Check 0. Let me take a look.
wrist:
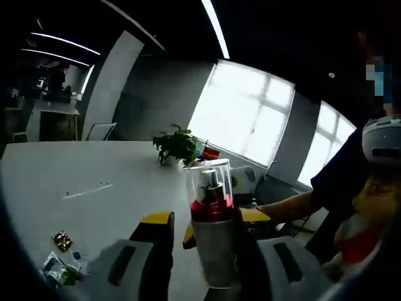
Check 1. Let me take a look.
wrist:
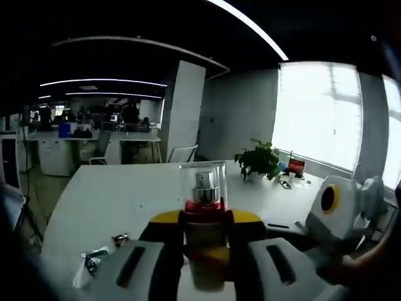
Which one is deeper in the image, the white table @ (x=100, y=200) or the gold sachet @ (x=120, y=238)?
the white table

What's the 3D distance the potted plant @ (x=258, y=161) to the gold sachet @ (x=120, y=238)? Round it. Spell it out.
three feet

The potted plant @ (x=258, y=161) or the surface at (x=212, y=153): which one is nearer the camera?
the potted plant @ (x=258, y=161)

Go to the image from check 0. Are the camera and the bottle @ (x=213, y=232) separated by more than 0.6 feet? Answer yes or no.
no

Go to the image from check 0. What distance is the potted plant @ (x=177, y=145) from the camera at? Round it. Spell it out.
three feet

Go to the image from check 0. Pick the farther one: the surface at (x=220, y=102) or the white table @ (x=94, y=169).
the surface at (x=220, y=102)

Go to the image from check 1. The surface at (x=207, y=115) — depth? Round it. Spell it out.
thirteen feet

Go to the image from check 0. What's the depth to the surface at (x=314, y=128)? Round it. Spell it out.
six feet

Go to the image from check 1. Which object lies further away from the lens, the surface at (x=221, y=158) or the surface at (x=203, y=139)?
the surface at (x=203, y=139)

